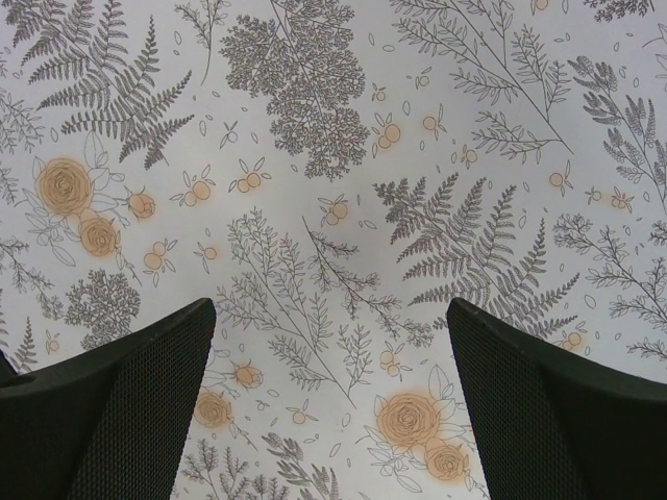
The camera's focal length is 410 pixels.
I need the depth offset of the spot at (490, 418) relative to the spot at (39, 481), please. Answer in centimetres. Format: JSON
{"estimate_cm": 4.4}
how far is the spot at (39, 481) from the spot at (458, 416) in real life
Answer in centimetres. Format: JSON
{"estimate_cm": 26.6}
Give the depth of the spot at (255, 175) relative to the camera. Answer in centimetres. Format: JSON
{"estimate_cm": 27.2}
What depth does the camera see the spot at (575, 92) at, in centimetres? Format: JSON
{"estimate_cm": 25.2}
Between the spot at (446, 366) and the spot at (490, 418), how far is it, in centimetres? Format: JSON
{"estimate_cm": 17.6}
